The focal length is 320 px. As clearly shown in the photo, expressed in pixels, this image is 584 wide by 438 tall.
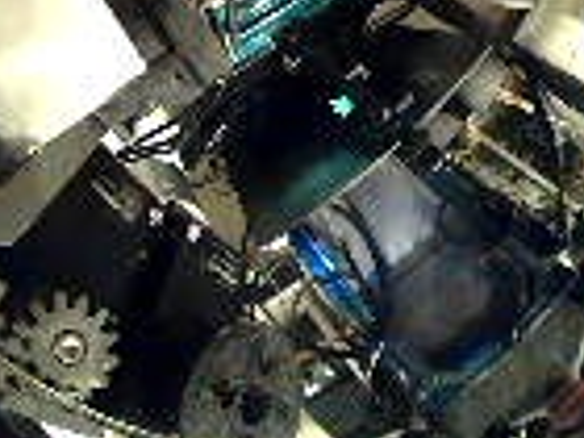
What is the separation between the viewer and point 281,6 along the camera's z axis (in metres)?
0.327

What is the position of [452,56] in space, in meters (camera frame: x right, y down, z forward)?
(0.213, -0.176, 0.360)

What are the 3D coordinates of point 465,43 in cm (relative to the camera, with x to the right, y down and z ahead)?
(23.9, -19.3, 36.2)

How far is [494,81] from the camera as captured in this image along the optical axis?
8.007 feet

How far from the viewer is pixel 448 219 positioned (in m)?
0.780

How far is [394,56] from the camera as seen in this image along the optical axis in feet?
1.364

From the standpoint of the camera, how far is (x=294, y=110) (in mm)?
440

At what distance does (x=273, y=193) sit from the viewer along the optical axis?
377 millimetres

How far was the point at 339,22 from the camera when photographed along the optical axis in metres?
0.403

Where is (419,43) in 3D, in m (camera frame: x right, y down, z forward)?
(0.195, -0.226, 0.409)

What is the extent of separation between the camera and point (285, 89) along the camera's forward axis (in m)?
0.464

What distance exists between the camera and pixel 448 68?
1.146ft
